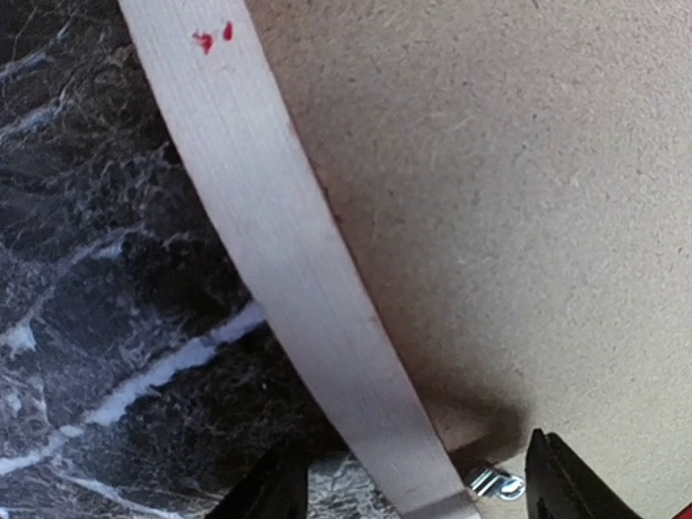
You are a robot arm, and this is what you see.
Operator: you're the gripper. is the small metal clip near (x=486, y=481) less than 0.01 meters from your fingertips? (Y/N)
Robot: N
